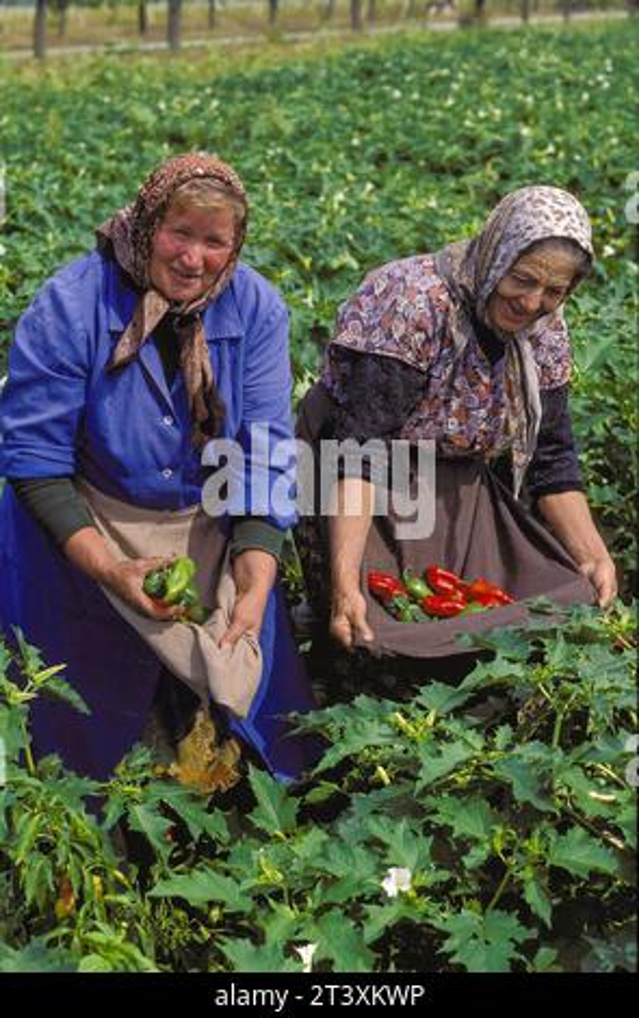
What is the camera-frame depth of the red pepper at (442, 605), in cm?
362.5
